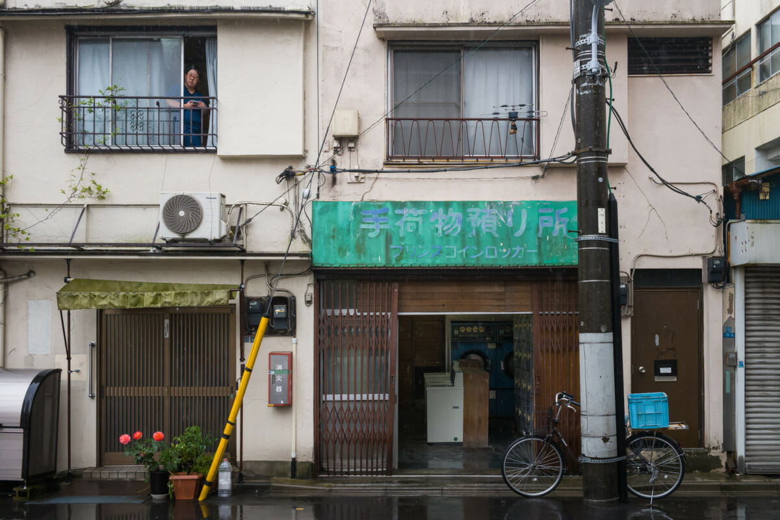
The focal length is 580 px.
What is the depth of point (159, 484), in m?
7.723
